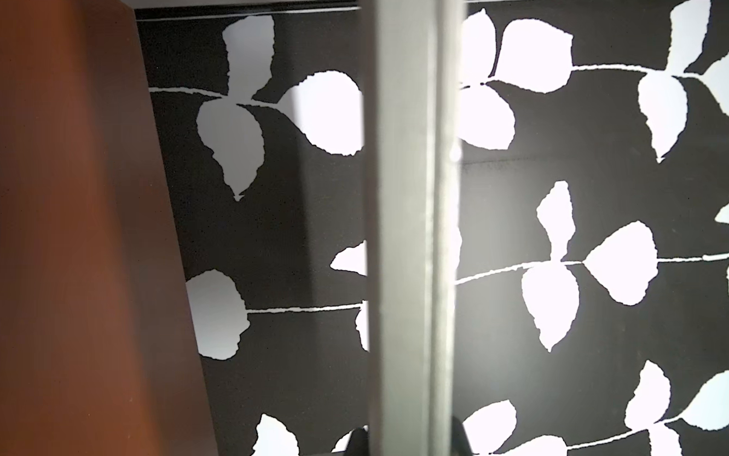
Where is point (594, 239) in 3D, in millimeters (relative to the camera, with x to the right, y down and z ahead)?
(282, 13, 430)

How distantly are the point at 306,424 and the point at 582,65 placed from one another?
51.3 cm

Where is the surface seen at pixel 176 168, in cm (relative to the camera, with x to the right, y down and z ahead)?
(-19.7, -5.8, 40.8)

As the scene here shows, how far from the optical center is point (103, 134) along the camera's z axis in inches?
7.92

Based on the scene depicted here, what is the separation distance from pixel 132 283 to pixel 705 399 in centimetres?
67.1

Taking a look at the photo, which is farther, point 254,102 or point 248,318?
point 248,318

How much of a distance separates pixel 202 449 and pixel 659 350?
53.5 cm

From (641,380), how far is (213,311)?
54.6 centimetres

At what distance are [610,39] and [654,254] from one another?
0.819ft

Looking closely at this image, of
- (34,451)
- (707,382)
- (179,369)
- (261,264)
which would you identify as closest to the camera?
(34,451)

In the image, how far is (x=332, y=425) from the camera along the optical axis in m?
0.457

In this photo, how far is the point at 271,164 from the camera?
1.345 ft

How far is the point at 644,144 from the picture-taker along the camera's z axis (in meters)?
0.416

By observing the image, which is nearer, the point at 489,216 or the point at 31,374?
the point at 31,374

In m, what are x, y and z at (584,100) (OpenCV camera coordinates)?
(0.254, -0.137, 0.407)

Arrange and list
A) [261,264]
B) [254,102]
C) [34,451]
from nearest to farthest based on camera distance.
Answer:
[34,451] → [254,102] → [261,264]

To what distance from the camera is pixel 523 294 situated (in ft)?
1.433

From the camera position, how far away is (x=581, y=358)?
1.476 feet

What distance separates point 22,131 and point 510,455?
1.799ft

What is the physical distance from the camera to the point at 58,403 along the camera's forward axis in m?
0.157

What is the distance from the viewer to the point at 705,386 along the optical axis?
1.515 feet

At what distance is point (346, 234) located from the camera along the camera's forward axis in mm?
424

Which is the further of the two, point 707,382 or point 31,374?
point 707,382
